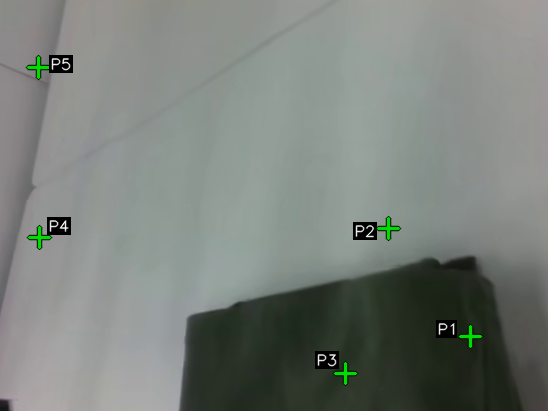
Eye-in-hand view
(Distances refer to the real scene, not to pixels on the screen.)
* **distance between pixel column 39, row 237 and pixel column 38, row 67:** 0.348 m
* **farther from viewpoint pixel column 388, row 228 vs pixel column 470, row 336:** pixel column 388, row 228
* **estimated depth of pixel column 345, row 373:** 0.381 m
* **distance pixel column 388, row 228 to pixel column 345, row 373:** 0.096 m
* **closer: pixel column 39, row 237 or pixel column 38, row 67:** pixel column 39, row 237
